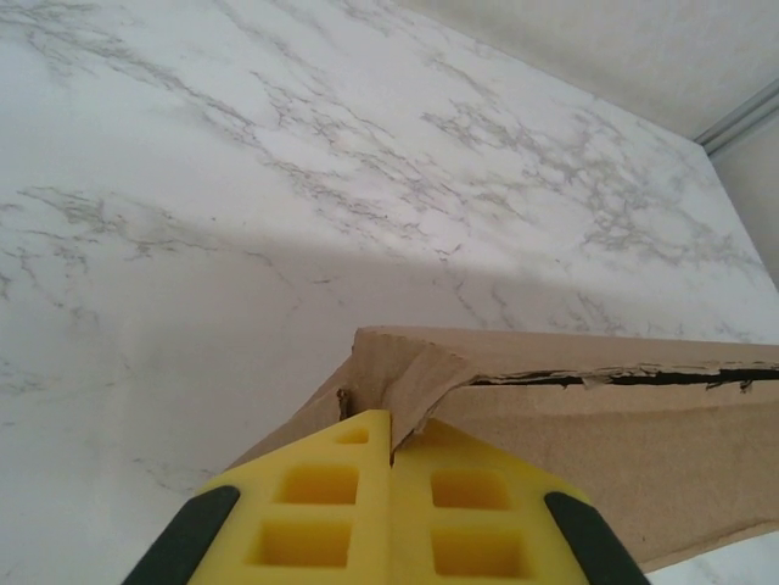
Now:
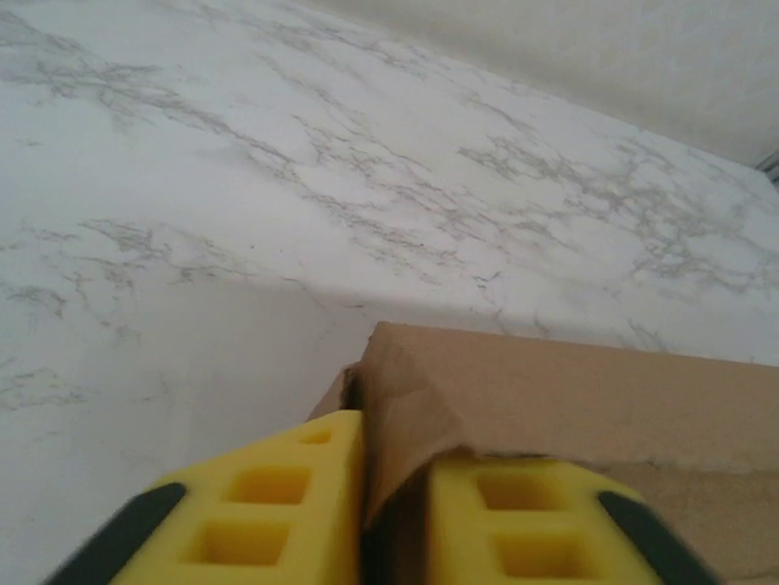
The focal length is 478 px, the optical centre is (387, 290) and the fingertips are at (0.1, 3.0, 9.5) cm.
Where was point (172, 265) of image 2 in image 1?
[128, 239]
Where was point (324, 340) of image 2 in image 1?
[291, 318]
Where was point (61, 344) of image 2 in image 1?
[10, 328]
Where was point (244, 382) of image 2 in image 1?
[211, 363]
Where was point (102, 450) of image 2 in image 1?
[65, 439]
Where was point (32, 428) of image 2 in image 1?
out of view
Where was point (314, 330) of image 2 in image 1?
[281, 308]
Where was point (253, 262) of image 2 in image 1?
[215, 236]
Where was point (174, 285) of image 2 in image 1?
[132, 261]
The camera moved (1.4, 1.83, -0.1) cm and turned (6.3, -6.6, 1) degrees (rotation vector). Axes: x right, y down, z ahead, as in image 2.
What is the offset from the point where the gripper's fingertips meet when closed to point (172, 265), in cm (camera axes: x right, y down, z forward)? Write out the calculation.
Same point in image 1: (128, 239)
Lens distortion: small
Without the rotation = (128, 239) rotated by (-6.3, 6.6, -1) degrees = (196, 297)
Shift in y = 297 − 265 = 32 px
Pixels from centre = 297 − 290 = 7 px
Depth = (focal length × move down − pixels from centre × move ahead) / shift = (478 × 1.83 − 7 × (-0.1)) / 32 = (874.74 − (-0.7)) / 32 = 875.44 / 32 = 27.4 cm
Right of the camera = (x − centre x) × depth / focal length = (172 − 387) × 27.4 / 478 = -12.3 cm
Down from the camera = (y − centre y) × depth / focal length = (265 − 290) × 27.4 / 478 = -1.4 cm
From the fingertips = (right, down, depth) − fingertips = (-12.3, -1.4, 27.4) − (0.1, 3.0, 9.5) = (-12.4, -4.4, 17.9) cm
Between the fingers? no
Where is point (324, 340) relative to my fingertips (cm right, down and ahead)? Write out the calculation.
Same point in image 1: (291, 318)
Lens distortion: small
Without the rotation = (291, 318) rotated by (-6.3, 6.6, -1) degrees = (347, 372)
Shift in y = 372 − 340 = 32 px
Pixels from centre = 372 − 290 = 82 px
Depth = (focal length × move down − pixels from centre × move ahead) / shift = (478 × 1.83 − 82 × (-0.1)) / 32 = (874.74 − (-8.2)) / 32 = 882.94 / 32 = 27.6 cm
Right of the camera = (x − centre x) × depth / focal length = (324 − 387) × 27.6 / 478 = -3.6 cm
Down from the camera = (y − centre y) × depth / focal length = (340 − 290) × 27.6 / 478 = 2.9 cm
From the fingertips = (right, down, depth) − fingertips = (-3.6, 2.9, 27.6) − (0.1, 3.0, 9.5) = (-3.7, -0.1, 18.1) cm
Between the fingers? no
